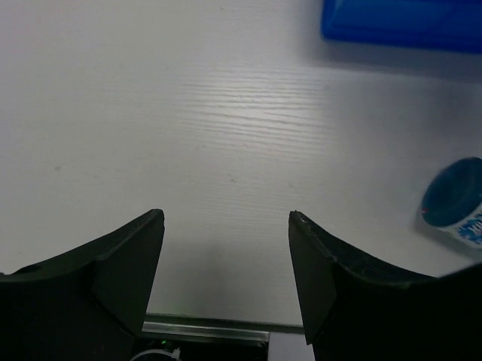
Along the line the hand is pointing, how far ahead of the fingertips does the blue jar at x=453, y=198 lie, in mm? Still 56 mm.
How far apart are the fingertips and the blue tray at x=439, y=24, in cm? roughly 23.0 cm
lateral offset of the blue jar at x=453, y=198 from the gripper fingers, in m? It comes to 0.176 m to the right.
